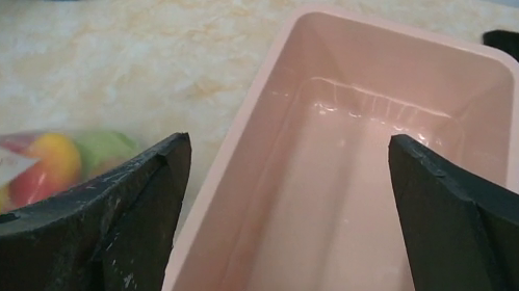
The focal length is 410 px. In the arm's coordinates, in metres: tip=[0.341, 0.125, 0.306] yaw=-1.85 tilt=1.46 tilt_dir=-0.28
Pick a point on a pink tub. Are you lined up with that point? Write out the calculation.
Pink tub: at (290, 244)
Going straight down, the gripper lands at: (292, 275)
Error right in the image ≈ -0.002 m
Error up in the image ≈ 0.028 m
Image right, in the arm's axes = (cos(yaw), sin(yaw)) = (cos(-1.85), sin(-1.85)) = (-0.276, -0.961)
Image up, in the arm's axes = (-sin(yaw), cos(yaw)) = (0.961, -0.276)
Move = error right × image right + error up × image up = -0.002 × (-0.276, -0.961) + 0.028 × (0.961, -0.276) = (0.027, -0.006) m
Goal = tip + move = (0.341, 0.125) + (0.027, -0.006) = (0.368, 0.119) m
Length of the move = √(0.027² + (-0.006)²) = 0.028 m
Lined up (within 0.02 m)? 0.028 ≥ 0.02, so no
